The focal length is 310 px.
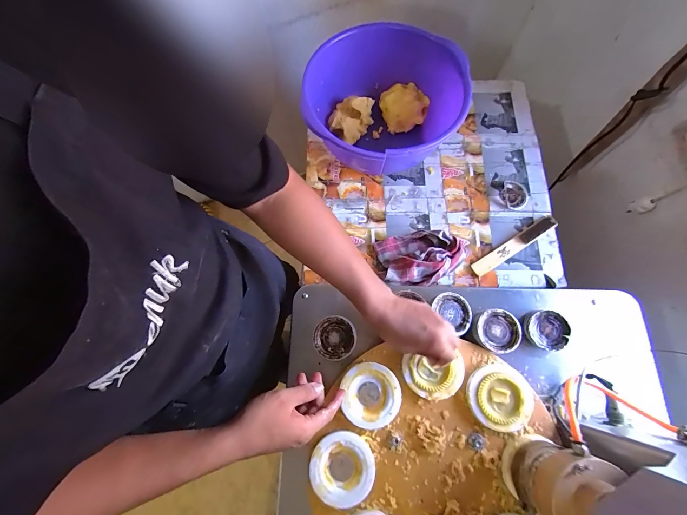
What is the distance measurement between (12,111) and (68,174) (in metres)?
0.034

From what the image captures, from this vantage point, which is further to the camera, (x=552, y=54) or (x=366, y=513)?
(x=552, y=54)

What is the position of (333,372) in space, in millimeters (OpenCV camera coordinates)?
(-19, 217, 581)

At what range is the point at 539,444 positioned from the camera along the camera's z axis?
0.461 meters

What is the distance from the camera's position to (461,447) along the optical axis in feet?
1.614

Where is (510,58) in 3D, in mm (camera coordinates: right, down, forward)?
(711, -849, 1310)

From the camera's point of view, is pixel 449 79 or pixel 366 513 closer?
pixel 366 513

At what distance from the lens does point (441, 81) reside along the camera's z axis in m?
0.742

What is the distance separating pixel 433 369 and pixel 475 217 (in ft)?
1.275

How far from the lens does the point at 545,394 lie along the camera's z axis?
1.812 feet

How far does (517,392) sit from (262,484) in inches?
43.81

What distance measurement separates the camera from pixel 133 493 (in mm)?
323

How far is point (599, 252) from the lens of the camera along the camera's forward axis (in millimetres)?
834

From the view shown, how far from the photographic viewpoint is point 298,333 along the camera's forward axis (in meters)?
0.613

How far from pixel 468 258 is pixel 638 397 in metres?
0.371

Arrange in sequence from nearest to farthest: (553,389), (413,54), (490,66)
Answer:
1. (553,389)
2. (413,54)
3. (490,66)

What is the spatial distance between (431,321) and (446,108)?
24.31 inches

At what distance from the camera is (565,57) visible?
3.943ft

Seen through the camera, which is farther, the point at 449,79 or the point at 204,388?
the point at 449,79

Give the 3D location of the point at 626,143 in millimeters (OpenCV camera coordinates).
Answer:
(721, -291, 783)

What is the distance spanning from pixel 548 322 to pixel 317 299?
0.438 meters

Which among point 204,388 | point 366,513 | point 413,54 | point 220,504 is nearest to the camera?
point 204,388

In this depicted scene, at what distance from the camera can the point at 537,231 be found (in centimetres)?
70.2
